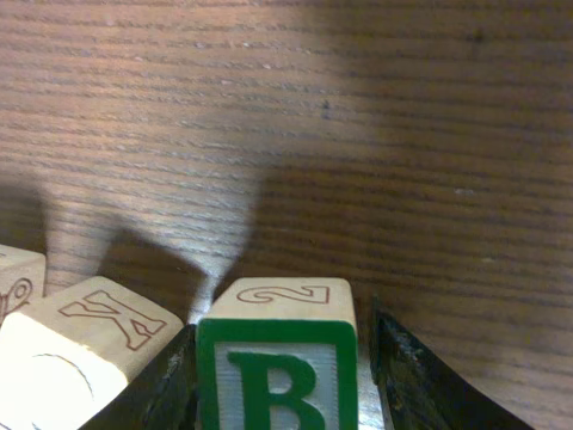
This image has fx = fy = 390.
The estimated depth of point (491, 394) from the camera is 97 mm.
Point (528, 215) has a depth from the camera of 92 mm.
Weighing point (37, 374) against point (0, 90) for camera distance, the nearer is point (37, 374).
Straight-line distance, point (0, 90) to point (528, 260): 145 mm.
From the lens, point (198, 34) is about 97 mm away.
The distance separating point (528, 215) and point (198, 34) is roughly 92 mm.
Measured from the camera, point (528, 260) is 93 mm away.
